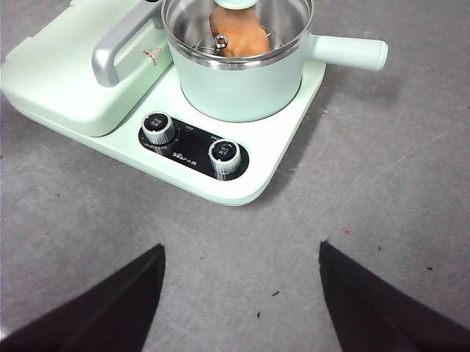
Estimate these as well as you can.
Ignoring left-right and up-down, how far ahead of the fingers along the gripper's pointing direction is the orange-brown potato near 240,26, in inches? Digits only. 10.9
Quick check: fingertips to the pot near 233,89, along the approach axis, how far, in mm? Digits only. 245
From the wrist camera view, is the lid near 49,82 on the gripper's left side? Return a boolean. True
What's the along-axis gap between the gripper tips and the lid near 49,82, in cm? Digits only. 29.0
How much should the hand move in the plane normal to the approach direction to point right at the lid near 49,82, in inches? left: 8.6, then up: 1.3
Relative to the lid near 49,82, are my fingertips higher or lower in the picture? Lower
